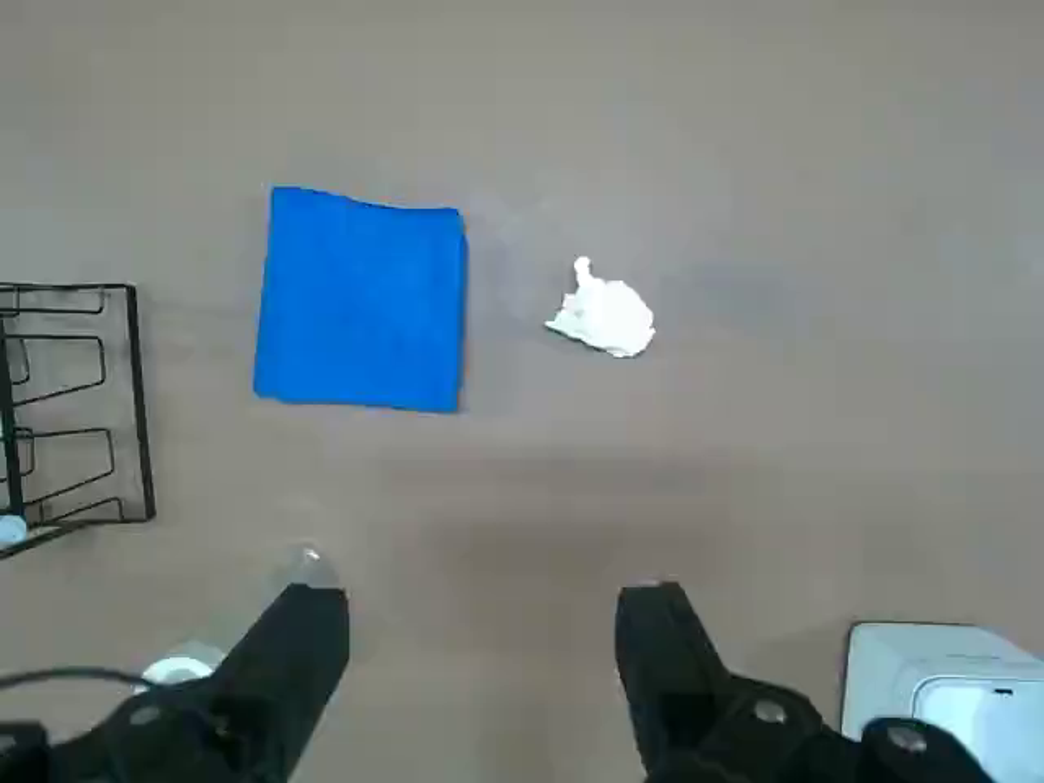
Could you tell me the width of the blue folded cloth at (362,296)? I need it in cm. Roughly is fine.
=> about 18 cm
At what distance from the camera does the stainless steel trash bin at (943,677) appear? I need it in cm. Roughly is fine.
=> about 50 cm
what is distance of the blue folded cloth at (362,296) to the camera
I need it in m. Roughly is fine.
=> about 0.56 m
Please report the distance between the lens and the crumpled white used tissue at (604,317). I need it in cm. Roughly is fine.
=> about 57 cm
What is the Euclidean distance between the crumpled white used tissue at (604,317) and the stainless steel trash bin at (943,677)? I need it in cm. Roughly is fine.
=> about 41 cm
